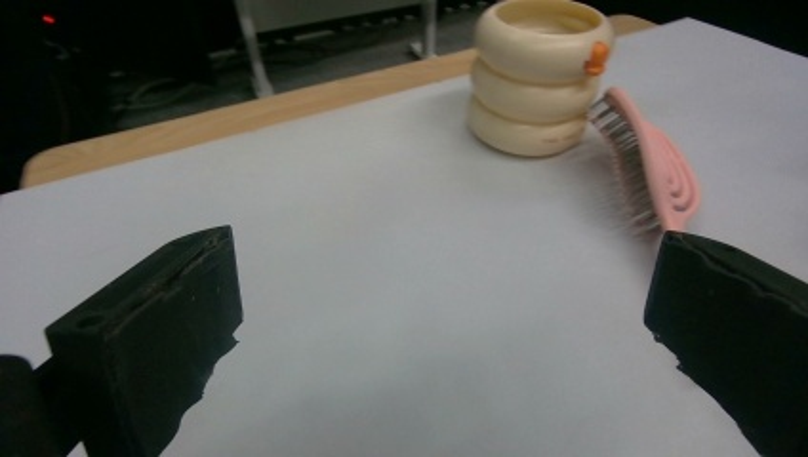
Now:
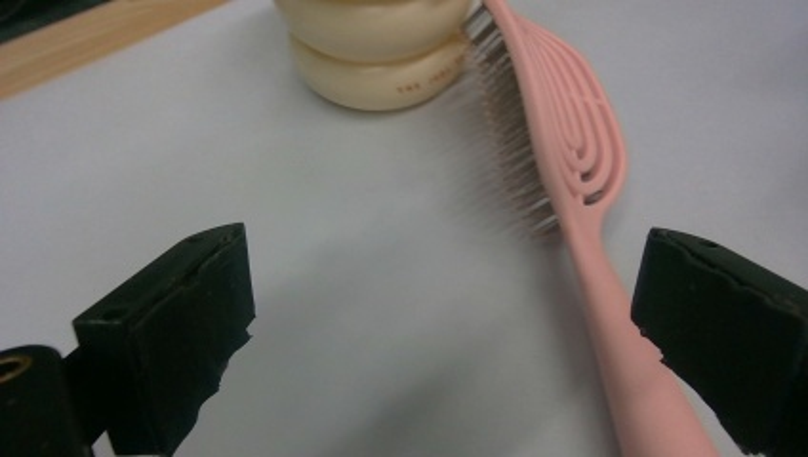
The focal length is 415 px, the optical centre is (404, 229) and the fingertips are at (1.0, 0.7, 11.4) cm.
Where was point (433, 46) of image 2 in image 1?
[568, 118]
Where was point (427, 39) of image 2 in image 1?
[566, 112]
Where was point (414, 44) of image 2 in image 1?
[557, 114]
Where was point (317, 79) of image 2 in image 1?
[485, 130]
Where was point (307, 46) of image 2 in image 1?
[484, 109]
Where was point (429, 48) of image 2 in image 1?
[565, 118]
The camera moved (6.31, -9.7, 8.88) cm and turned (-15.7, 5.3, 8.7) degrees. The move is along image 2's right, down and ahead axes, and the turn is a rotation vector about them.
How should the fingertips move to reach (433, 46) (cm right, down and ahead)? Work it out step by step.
Same point in image 1: (568, 118)
Lens distortion: small
With the camera's turn undone = (568, 118) rotated by (15.7, -5.3, -8.7) degrees = (514, -35)
Shift in x = 514 - 433 = 81 px
Pixels from centre = 514 - 404 = 110 px
Depth = (focal length * move right - pixels from centre * move ahead) / shift = (415 * 6.31 - 110 * 8.88) / 81 = (2618.65 - 976.8) / 81 = 1641.85 / 81 = 20.3 cm
Right of the camera = (x - centre x) * depth / focal length = (433 - 404) * 20.3 / 415 = 1.4 cm
Down from the camera = (y - centre y) * depth / focal length = (46 - 229) * 20.3 / 415 = -9.0 cm
From the fingertips = (right, down, depth) - fingertips = (1.4, -9.0, 20.3) - (1.0, 0.7, 11.4) = (0.4, -9.7, 8.9) cm
Is that point where the fingertips would close? no
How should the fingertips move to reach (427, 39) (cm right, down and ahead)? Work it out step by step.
Same point in image 1: (566, 112)
Lens distortion: small
With the camera's turn undone = (566, 112) rotated by (15.7, -5.3, -8.7) degrees = (511, -42)
Shift in x = 511 - 427 = 84 px
Pixels from centre = 511 - 404 = 107 px
Depth = (focal length * move right - pixels from centre * move ahead) / shift = (415 * 6.31 - 107 * 8.88) / 84 = (2618.65 - 950.16) / 84 = 1668.49 / 84 = 19.9 cm
Right of the camera = (x - centre x) * depth / focal length = (427 - 404) * 19.9 / 415 = 1.1 cm
Down from the camera = (y - centre y) * depth / focal length = (39 - 229) * 19.9 / 415 = -9.1 cm
From the fingertips = (right, down, depth) - fingertips = (1.1, -9.1, 19.9) - (1.0, 0.7, 11.4) = (0.1, -9.8, 8.5) cm
Is that point where the fingertips would close? no
